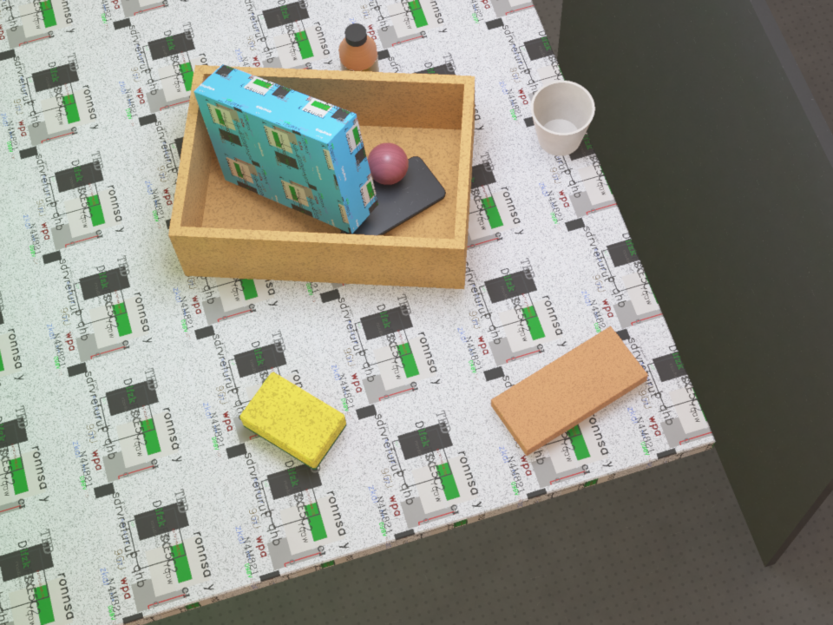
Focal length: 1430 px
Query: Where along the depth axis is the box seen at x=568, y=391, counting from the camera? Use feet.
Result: roughly 6.0 ft
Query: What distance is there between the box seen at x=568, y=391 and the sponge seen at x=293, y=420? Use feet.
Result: roughly 1.2 ft
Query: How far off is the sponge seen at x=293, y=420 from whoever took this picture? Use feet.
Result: roughly 6.0 ft
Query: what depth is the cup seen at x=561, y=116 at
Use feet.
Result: roughly 6.6 ft
